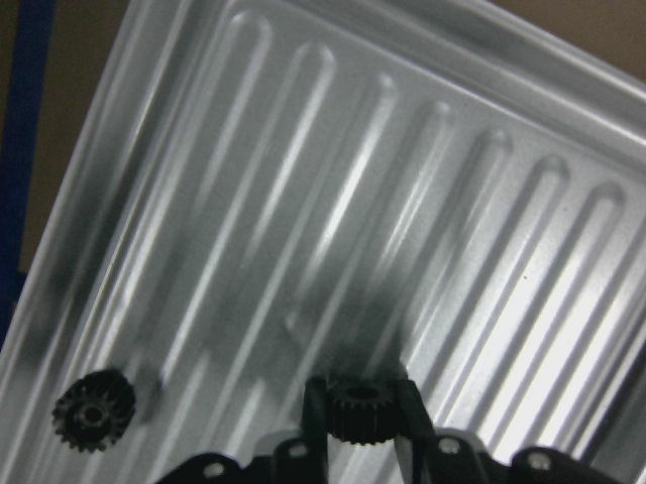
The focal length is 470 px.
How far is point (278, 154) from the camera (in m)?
0.14
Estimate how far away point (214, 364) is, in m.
0.15
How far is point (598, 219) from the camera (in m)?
0.15
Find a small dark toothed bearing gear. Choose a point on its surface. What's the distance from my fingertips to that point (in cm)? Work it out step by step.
Where the fingertips would meet: pixel (359, 410), depth ≈ 16.0 cm
Small dark toothed bearing gear: pixel (93, 413), depth ≈ 13.9 cm
Forward = object depth − fingertip depth = 13.9 − 16.0 = -2.1 cm
Right of the fingertips ≈ -8.0 cm
Down from the fingertips ≈ -0.7 cm
Total distance = √(forward² + right² + down²) = √((-2.1)² + (-8.0)² + (-0.7)²) = 8.3 cm
